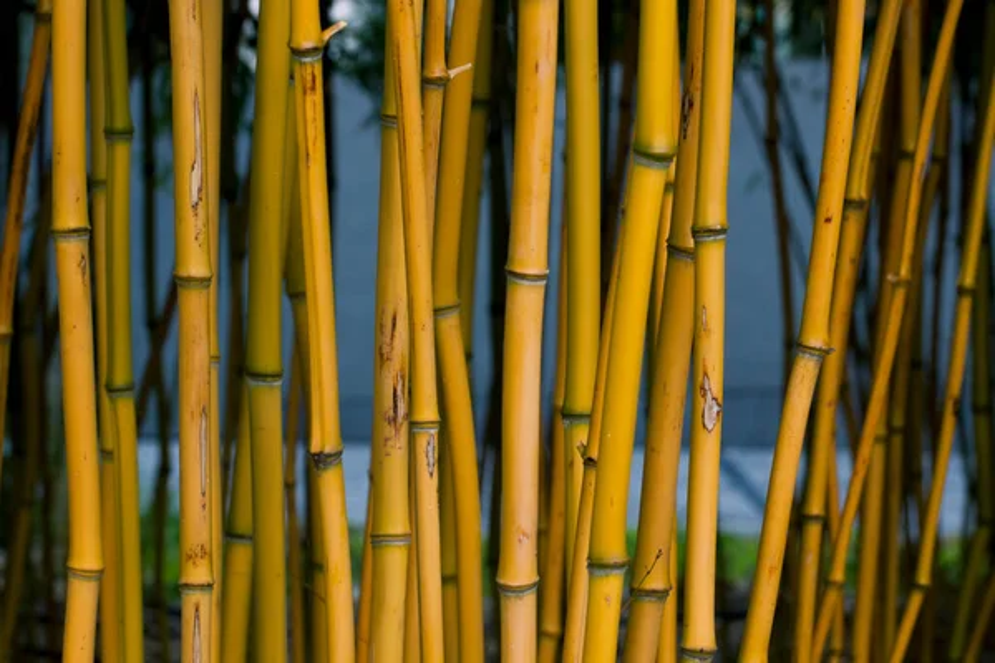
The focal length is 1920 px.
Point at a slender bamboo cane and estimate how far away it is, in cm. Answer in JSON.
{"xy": [665, 387], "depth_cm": 150.2}
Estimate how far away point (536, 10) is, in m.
1.403
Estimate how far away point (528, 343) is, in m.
1.493
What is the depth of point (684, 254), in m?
1.508
